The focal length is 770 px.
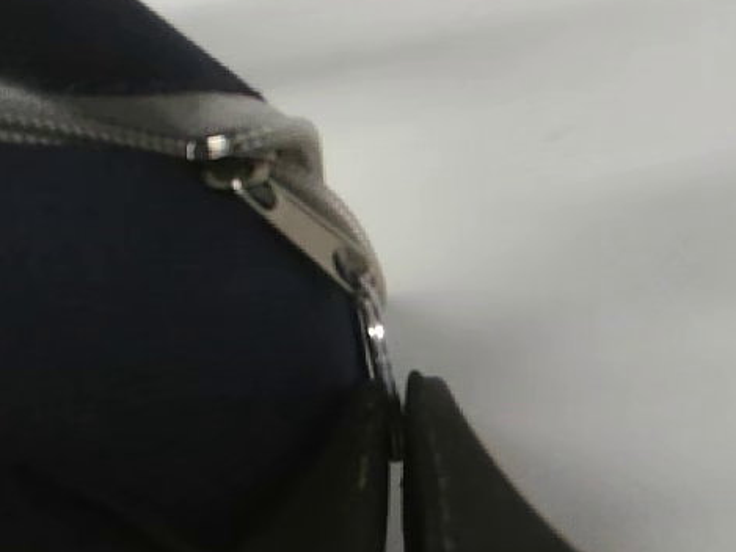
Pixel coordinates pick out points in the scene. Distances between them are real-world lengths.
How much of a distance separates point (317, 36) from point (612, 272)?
25.0 centimetres

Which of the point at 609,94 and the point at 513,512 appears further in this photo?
the point at 609,94

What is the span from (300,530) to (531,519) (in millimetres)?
24

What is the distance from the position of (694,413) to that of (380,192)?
6.61 inches

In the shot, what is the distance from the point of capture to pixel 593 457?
23.8cm

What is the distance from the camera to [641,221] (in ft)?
1.01

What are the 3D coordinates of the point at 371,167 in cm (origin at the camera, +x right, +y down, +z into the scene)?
(0.2, -5.2, 36.6)

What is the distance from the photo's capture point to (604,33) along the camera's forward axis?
407 mm

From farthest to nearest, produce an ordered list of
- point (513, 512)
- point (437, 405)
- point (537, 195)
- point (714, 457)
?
1. point (537, 195)
2. point (714, 457)
3. point (437, 405)
4. point (513, 512)

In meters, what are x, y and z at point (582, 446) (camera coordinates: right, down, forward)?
(0.068, 0.054, 0.241)

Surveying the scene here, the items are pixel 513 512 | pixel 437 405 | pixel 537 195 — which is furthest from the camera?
pixel 537 195

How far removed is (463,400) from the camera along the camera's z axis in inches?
10.39

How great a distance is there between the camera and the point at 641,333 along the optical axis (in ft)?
0.89

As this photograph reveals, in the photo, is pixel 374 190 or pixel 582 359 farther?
pixel 374 190

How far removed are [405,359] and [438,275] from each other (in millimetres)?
43

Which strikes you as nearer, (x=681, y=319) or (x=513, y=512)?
(x=513, y=512)

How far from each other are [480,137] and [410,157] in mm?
35

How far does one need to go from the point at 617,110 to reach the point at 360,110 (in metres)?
0.13

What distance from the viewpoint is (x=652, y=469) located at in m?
0.23

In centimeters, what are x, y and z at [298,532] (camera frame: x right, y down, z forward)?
(-0.7, 2.6, 7.8)

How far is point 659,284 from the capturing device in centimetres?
28.5

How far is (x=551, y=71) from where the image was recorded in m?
0.39

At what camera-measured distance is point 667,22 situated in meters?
0.40
